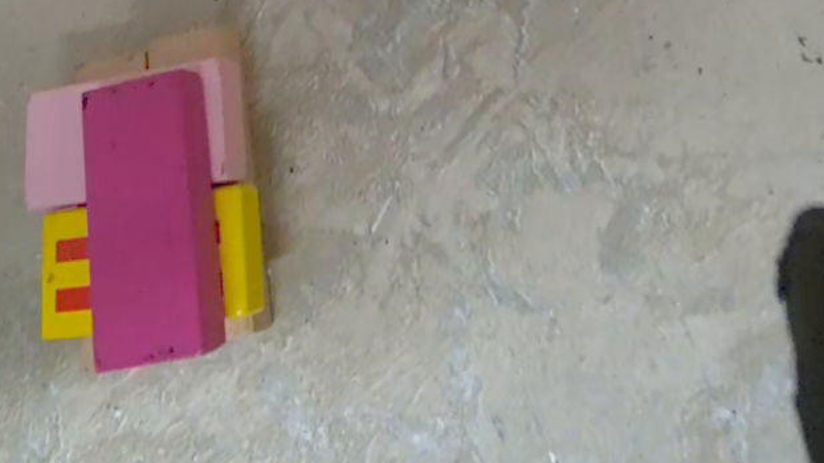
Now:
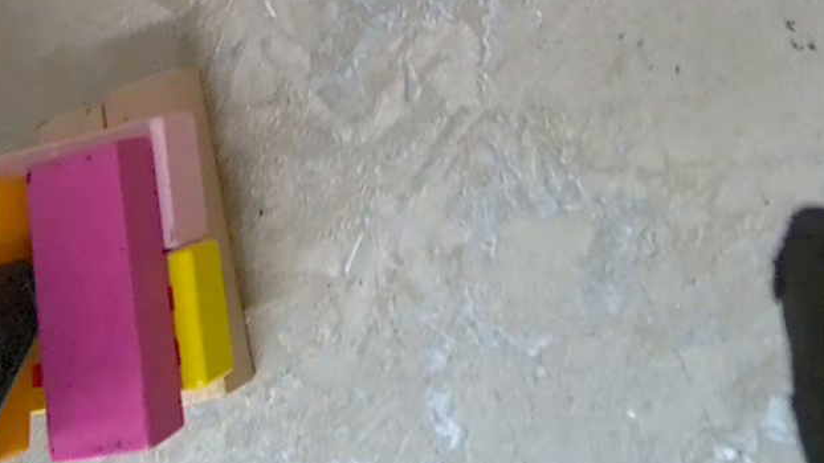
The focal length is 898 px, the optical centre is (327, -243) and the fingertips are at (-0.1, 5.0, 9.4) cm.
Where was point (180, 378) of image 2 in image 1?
[223, 305]
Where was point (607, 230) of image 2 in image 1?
[626, 208]
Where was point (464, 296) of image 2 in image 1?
[487, 259]
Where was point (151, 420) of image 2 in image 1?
[203, 330]
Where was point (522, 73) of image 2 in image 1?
[556, 62]
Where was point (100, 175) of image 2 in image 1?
[158, 102]
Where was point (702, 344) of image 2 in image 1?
[706, 314]
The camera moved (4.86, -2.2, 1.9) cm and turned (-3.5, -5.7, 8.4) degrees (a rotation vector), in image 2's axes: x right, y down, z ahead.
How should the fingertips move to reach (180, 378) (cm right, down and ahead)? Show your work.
In image 1: (223, 305)
Lens distortion: small
Corrected for the turn = (223, 305) rotated by (3.5, 5.7, -8.4) degrees = (389, 234)
Parallax in x = 389 - 180 = 209 px
Pixels from centre = 389 - 327 = 62 px
Depth = (focal length * move right - pixels from centre * move ahead) / parallax = (898 * 4.86 - 62 * 1.9) / 209 = (4364.28 - 117.8) / 209 = 4246.48 / 209 = 20.3 cm
Right of the camera: about -3.3 cm
Down from the camera: about 13.2 cm
From the fingertips = (right, down, depth) - fingertips = (-3.3, 13.2, 20.3) - (-0.1, 5.0, 9.4) = (-3.2, 8.2, 10.9) cm
Between the fingers? no
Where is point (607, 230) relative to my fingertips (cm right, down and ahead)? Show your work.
In image 1: (626, 208)
Lens distortion: small
Corrected for the turn = (626, 208) rotated by (3.5, 5.7, -8.4) degrees = (780, 104)
Parallax in x = 780 - 607 = 173 px
Pixels from centre = 780 - 327 = 453 px
Depth = (focal length * move right - pixels from centre * move ahead) / parallax = (898 * 4.86 - 453 * 1.9) / 173 = (4364.28 - 860.7) / 173 = 3503.58 / 173 = 20.3 cm
Right of the camera: about 6.3 cm
Down from the camera: about 10.0 cm
From the fingertips = (right, down, depth) - fingertips = (6.3, 10.0, 20.3) - (-0.1, 5.0, 9.4) = (6.4, 5.0, 10.9) cm
Between the fingers? no
